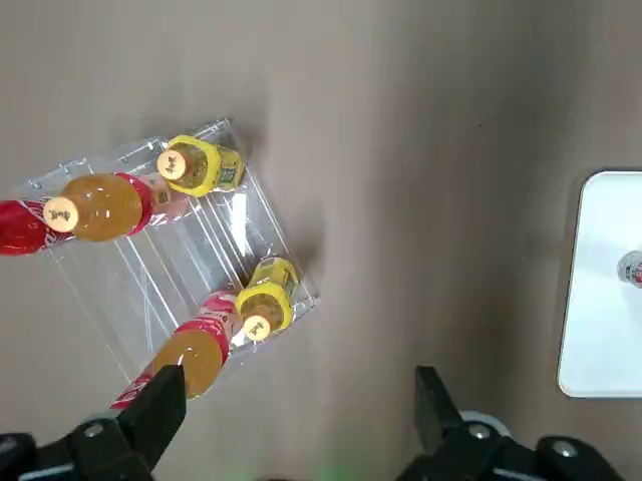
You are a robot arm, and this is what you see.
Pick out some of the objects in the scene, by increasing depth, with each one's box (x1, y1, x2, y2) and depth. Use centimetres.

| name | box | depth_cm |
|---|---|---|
| red bottle | [0, 198, 73, 256] | 33.1 |
| yellow bottle | [43, 173, 143, 242] | 33.7 |
| orange juice bottle | [111, 291, 241, 409] | 40.0 |
| yellow bottle | [156, 135, 245, 196] | 40.1 |
| yellow bottle | [236, 257, 299, 342] | 43.5 |
| clear plastic bin | [13, 118, 316, 380] | 62.8 |
| white tray | [558, 171, 642, 398] | 65.1 |

